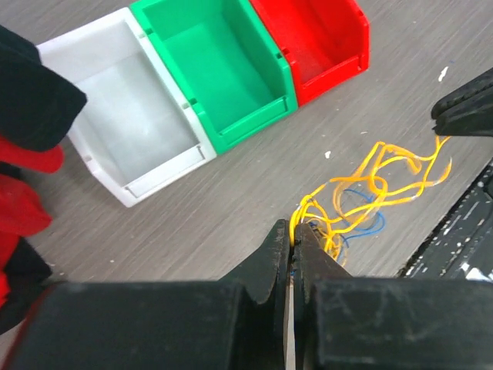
Stitching this image onto the left end of a panorama, would the white bin @ (138, 136) sit nearer the stitch line than the far edge?
no
A crop window starts centred on the image; to move it farther from the white bin @ (138, 136), should it slide left or right?
right
